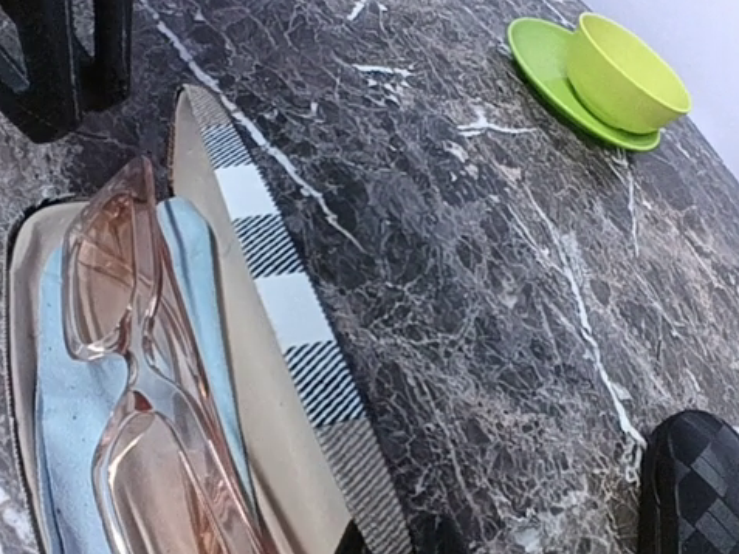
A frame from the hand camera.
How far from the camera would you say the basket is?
No basket in view, so I can't say.
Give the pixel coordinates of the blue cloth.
[64, 404]
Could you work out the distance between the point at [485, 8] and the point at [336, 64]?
They're about 20.9 cm apart.
